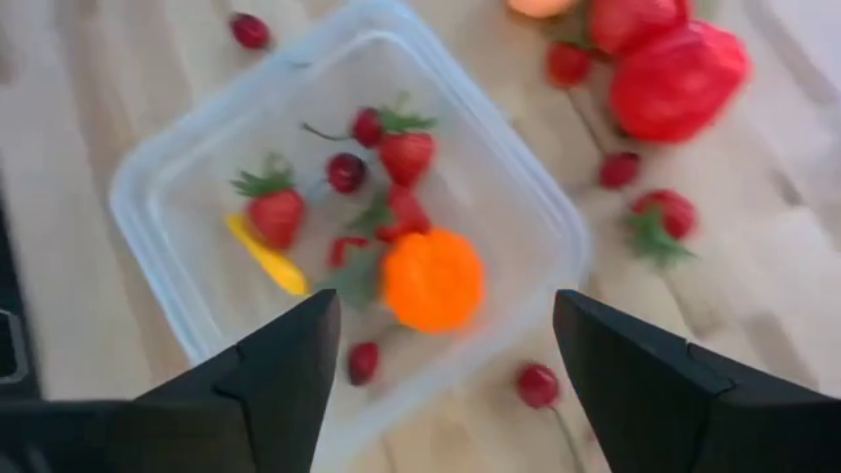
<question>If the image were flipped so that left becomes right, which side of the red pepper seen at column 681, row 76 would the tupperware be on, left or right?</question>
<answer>right</answer>
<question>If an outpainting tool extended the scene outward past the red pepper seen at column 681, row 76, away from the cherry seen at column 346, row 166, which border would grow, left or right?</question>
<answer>right</answer>
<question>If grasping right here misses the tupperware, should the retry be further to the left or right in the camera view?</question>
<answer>left</answer>
